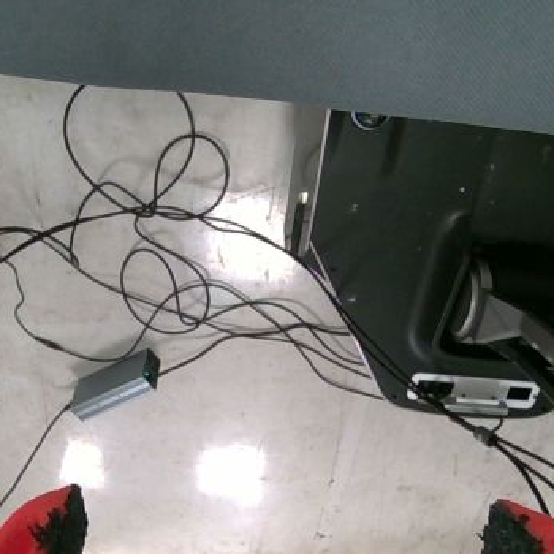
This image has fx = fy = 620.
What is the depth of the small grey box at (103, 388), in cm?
138.5
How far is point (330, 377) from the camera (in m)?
1.43
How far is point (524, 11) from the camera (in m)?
0.17
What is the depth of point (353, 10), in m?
0.17
